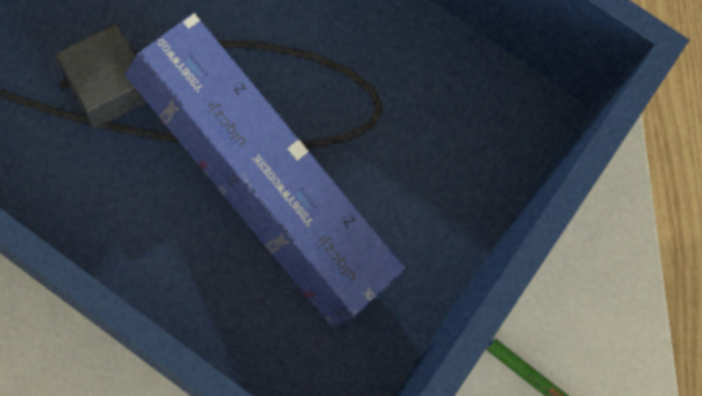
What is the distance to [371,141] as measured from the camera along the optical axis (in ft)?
2.439

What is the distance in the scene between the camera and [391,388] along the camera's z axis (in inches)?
28.09

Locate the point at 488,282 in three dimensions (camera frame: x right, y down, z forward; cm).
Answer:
(7.2, 4.4, 64.3)

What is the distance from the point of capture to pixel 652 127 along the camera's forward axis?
1.643m

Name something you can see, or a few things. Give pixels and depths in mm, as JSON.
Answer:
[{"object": "cube", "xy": [100, 75], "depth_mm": 691}]

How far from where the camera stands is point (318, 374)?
27.96 inches

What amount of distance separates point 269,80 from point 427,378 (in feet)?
0.736

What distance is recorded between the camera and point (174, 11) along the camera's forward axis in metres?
0.747

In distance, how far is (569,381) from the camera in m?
0.730

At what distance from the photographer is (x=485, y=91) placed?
0.759m

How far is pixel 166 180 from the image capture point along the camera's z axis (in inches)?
28.50

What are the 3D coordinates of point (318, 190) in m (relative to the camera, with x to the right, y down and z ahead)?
(-0.018, -0.004, 0.675)
